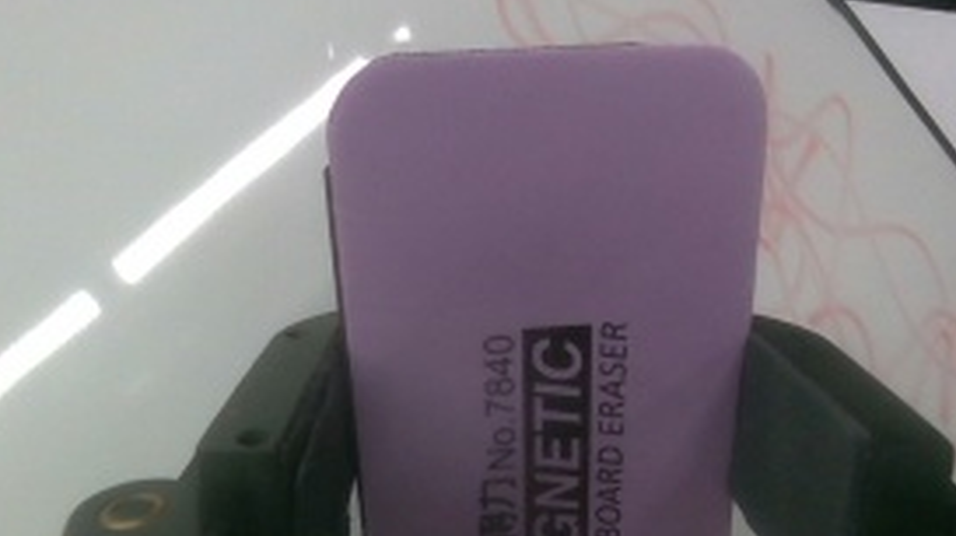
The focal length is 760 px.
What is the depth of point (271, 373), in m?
0.085
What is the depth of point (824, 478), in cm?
7.3
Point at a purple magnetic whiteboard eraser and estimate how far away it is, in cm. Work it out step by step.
Position in the image: (548, 173)
Edge pixels: (355, 394), (733, 394)
Span in pixels = 733 − 355 = 378 px
Physical span ≈ 4.4 cm
Distance = focal length × physical span / span in pixels = 760 × 4.4 / 378 = 8.8 cm
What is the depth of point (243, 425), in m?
0.073
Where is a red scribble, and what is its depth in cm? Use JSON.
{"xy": [849, 264], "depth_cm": 20.8}
